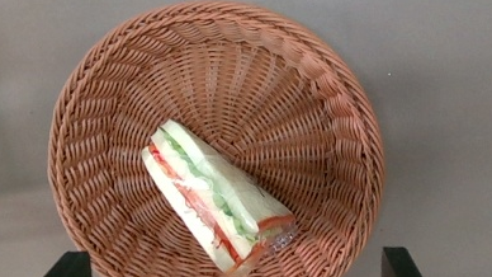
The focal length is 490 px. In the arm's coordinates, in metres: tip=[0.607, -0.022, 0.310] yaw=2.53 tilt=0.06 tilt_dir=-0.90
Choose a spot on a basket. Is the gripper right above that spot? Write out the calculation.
Basket: at (247, 78)
Going straight down, the gripper lands at: (274, 84)
Offset right in the image ≈ -0.025 m
Offset up in the image ≈ 0.006 m
Image right, in the arm's axes = (cos(yaw), sin(yaw)) = (cos(2.53), sin(2.53)) = (-0.819, 0.574)
Image up, in the arm's axes = (-sin(yaw), cos(yaw)) = (-0.574, -0.819)
Move = offset right · image right + offset up · image up = -0.025 · (-0.819, 0.574) + 0.006 · (-0.574, -0.819) = (0.017, -0.019) m
Goal = tip + move = (0.607, -0.022) + (0.017, -0.019) = (0.624, -0.041) m
Distance to move = √(0.017² + (-0.019)²) = 0.025 m
Lined up (within 0.02 m)? 0.025 ≥ 0.02, so no
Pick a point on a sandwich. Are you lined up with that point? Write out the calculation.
Sandwich: at (236, 221)
Going straight down, the gripper lands at: (274, 84)
Offset right in the image ≈ -0.026 m
Offset up in the image ≈ -0.089 m
Image right, in the arm's axes = (cos(yaw), sin(yaw)) = (cos(2.53), sin(2.53)) = (-0.819, 0.574)
Image up, in the arm's axes = (-sin(yaw), cos(yaw)) = (-0.574, -0.819)
Move = offset right · image right + offset up · image up = -0.026 · (-0.819, 0.574) + (-0.089) · (-0.574, -0.819) = (0.072, 0.058) m
Goal = tip + move = (0.607, -0.022) + (0.072, 0.058) = (0.679, 0.036) m
Distance to move = √(0.072² + 0.058²) = 0.092 m
Lined up (within 0.02 m)? 0.092 ≥ 0.02, so no
